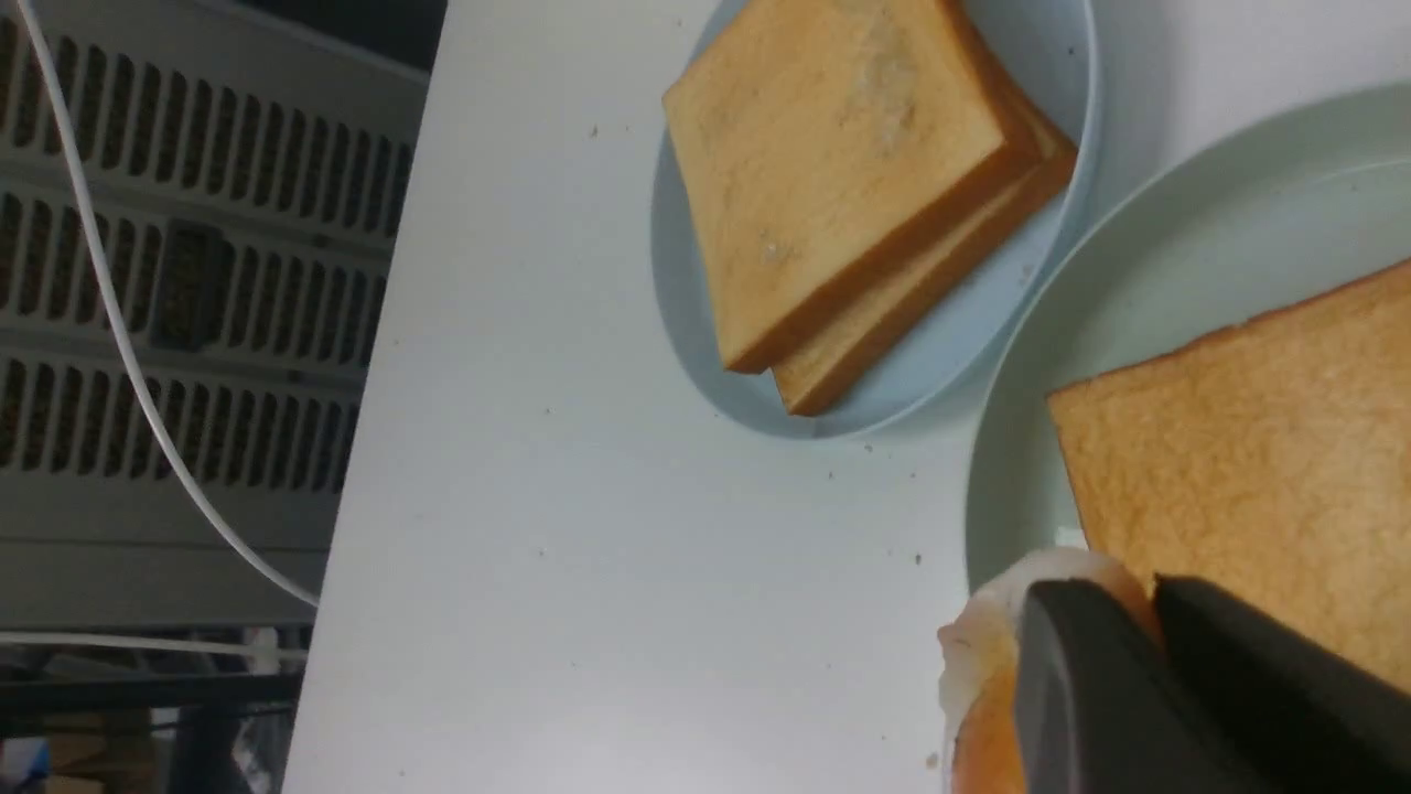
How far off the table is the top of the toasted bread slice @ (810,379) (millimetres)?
22 millimetres.

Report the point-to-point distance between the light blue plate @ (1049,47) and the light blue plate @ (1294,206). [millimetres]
89 millimetres.

